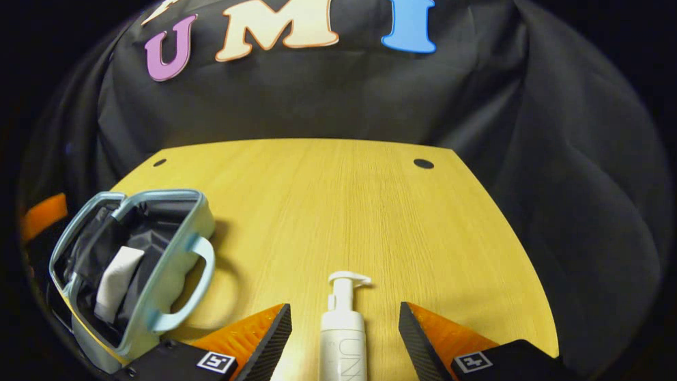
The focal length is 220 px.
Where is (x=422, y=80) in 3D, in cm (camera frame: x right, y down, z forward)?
(25.2, -40.3, 56.7)

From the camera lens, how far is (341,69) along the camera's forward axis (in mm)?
563

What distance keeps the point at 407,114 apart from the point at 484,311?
644 millimetres

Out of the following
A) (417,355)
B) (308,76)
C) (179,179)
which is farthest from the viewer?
(308,76)

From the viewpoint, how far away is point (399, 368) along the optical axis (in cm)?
15.0

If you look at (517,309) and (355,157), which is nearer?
(517,309)

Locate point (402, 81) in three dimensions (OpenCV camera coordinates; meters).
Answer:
(0.189, -0.390, 0.577)

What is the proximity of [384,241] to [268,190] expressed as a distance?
0.260 meters

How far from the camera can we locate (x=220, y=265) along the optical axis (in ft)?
0.888

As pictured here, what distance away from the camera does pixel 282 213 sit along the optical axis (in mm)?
376

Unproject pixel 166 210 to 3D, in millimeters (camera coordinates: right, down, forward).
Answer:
(-313, 28, 303)

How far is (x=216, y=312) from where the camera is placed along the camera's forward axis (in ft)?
0.673

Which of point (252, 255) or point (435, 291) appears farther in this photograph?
point (252, 255)

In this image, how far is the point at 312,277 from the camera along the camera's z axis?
263 millimetres

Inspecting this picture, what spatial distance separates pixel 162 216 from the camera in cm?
30.9

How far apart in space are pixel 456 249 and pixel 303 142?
539 mm

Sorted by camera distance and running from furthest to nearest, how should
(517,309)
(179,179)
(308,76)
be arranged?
(308,76) > (179,179) > (517,309)

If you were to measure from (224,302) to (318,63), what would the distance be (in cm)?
68.7

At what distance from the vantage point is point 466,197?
0.422m

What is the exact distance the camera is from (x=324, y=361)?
0.457 ft

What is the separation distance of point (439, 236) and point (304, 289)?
23.4cm

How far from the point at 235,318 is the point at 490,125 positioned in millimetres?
939

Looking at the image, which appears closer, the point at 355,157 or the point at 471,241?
the point at 471,241
